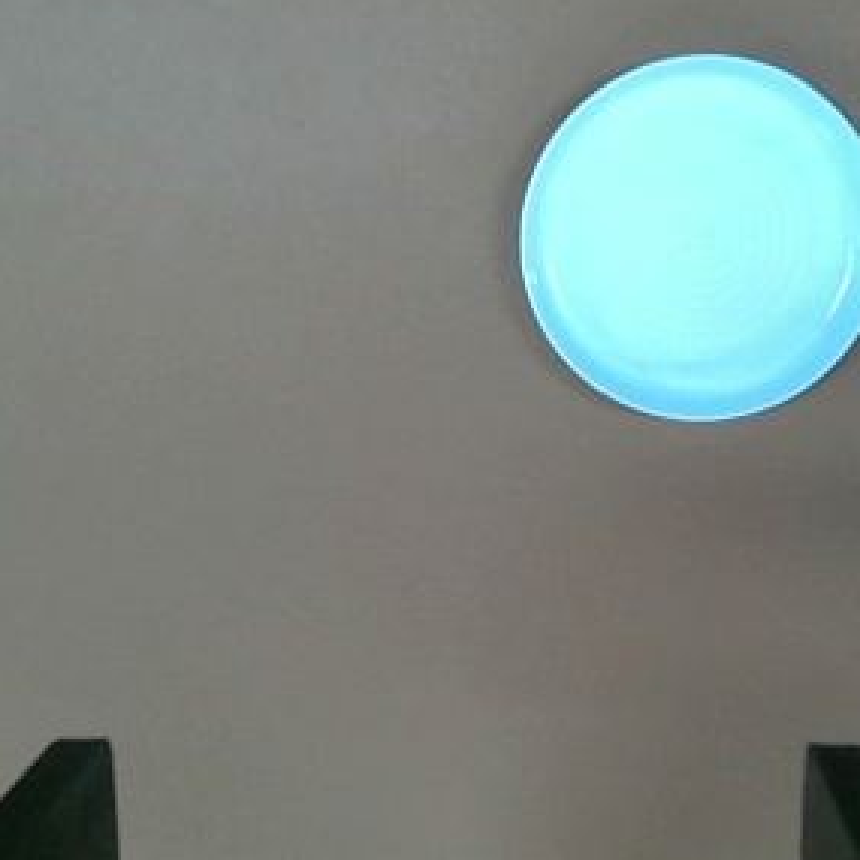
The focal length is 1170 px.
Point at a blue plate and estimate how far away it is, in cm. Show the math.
Pixel: (707, 227)
Opposite edges: (574, 368), (834, 108)
Size in pixels = sqrt((834 - 574)**2 + (368 - 108)**2) = 368 px
Real size ~ 18.7 cm
Distance = focal length * real size / size in pixels = 1170 * 18.7 / 368 = 59.5 cm
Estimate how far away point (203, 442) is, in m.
0.648
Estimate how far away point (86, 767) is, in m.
0.144
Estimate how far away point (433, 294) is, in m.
0.627
